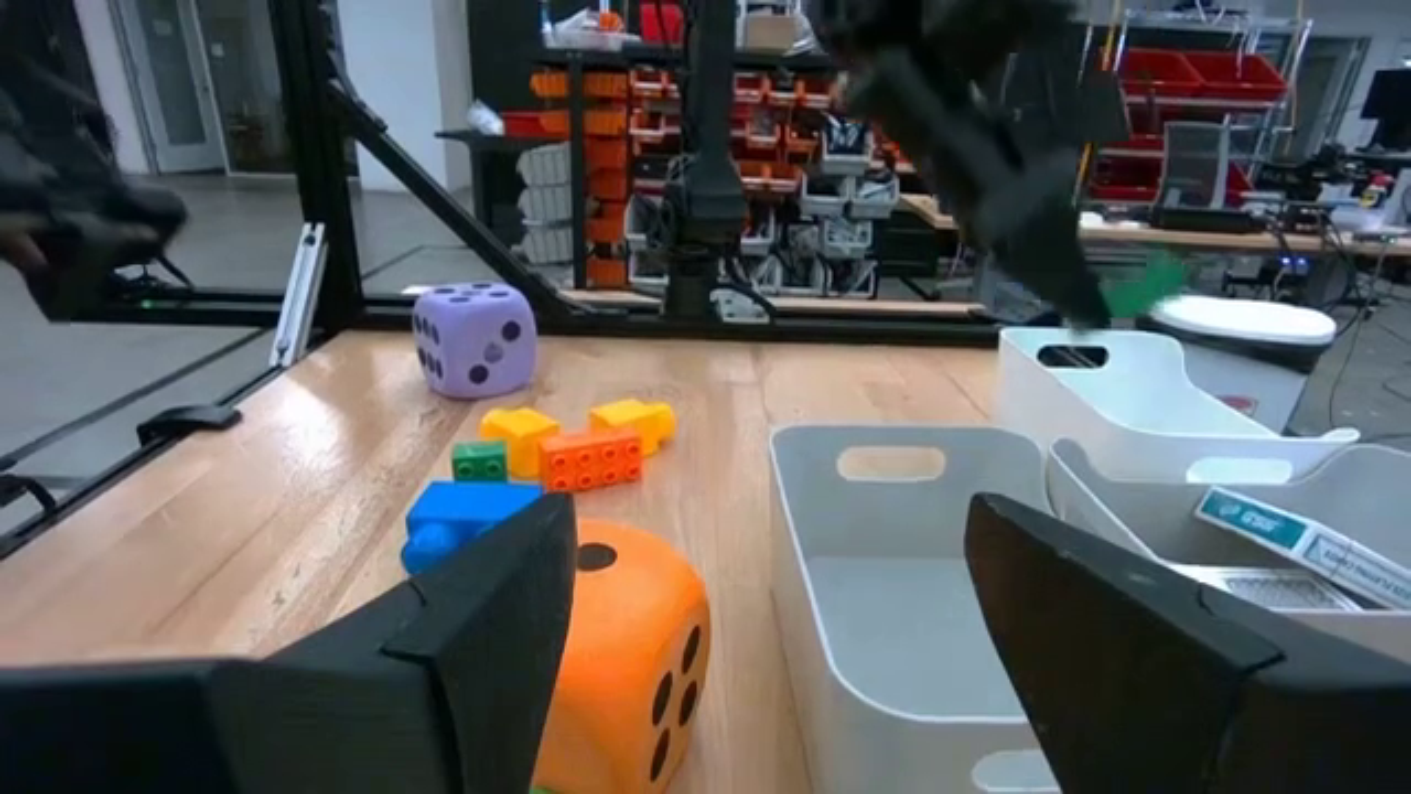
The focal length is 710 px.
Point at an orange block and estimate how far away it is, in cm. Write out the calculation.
Pixel: (589, 459)
Edge pixels: (537, 467), (640, 453)
Apparent size = sqrt((640 - 537)**2 + (467 - 453)**2) = 104 px
Real size ~ 6.6 cm
Distance from the camera = focal length * real size / apparent size = 710 * 6.6 / 104 = 45.1 cm
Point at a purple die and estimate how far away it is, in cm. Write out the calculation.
Pixel: (472, 318)
Edge pixels: (417, 347), (533, 332)
Apparent size = sqrt((533 - 417)**2 + (347 - 332)**2) = 117 px
Real size ~ 9.3 cm
Distance from the camera = focal length * real size / apparent size = 710 * 9.3 / 117 = 56.4 cm
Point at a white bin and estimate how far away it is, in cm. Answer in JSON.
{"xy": [865, 638], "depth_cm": 33.4}
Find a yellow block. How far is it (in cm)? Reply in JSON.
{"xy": [521, 426], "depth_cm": 44.9}
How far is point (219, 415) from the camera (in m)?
0.513
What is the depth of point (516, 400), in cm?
57.5
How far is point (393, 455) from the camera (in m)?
0.481
